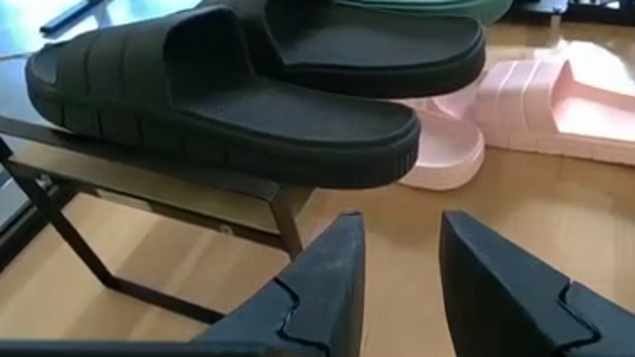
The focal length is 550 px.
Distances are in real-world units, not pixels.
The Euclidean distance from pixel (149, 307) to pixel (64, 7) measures 316 cm.
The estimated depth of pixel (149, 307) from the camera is 43 cm.
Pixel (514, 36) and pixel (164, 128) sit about 56 cm from each other.
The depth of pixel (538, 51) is 66 cm.
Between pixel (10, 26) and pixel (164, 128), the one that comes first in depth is pixel (164, 128).
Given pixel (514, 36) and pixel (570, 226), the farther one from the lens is pixel (514, 36).
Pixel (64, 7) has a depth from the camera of 310 cm.
